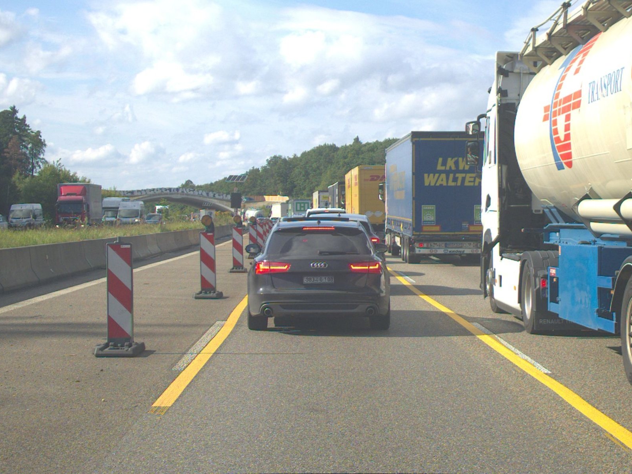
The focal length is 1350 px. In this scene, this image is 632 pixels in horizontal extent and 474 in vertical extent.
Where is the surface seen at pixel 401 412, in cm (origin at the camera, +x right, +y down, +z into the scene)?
(66, 134, 1046)

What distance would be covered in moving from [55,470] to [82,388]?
12.5 ft

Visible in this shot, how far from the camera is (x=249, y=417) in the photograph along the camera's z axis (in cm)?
1018

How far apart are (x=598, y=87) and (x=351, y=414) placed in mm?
4637

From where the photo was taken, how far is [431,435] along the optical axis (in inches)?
371

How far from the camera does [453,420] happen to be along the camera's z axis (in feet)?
32.9

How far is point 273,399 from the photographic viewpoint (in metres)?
11.1

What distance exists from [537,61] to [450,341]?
3982mm

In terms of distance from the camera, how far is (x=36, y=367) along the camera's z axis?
13341 mm

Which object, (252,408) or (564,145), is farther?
(564,145)

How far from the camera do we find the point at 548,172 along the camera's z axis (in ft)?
55.2

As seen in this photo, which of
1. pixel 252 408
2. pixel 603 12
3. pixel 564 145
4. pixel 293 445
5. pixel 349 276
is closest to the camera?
pixel 293 445

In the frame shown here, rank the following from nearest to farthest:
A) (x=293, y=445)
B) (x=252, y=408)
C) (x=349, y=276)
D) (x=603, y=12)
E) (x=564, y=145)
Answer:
(x=293, y=445) < (x=252, y=408) < (x=603, y=12) < (x=564, y=145) < (x=349, y=276)

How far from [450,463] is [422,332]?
30.0ft

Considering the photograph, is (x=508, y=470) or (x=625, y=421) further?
(x=625, y=421)

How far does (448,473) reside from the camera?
7.98m

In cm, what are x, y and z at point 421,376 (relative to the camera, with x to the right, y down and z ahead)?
(101, 131, 1286)

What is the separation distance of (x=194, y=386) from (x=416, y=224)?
3076cm

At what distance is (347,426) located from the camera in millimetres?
9712

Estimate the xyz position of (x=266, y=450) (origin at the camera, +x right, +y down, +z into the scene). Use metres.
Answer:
(-0.32, 1.37, 8.75)

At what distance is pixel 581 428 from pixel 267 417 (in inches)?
91.0

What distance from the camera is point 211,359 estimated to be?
1423cm

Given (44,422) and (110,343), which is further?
(110,343)
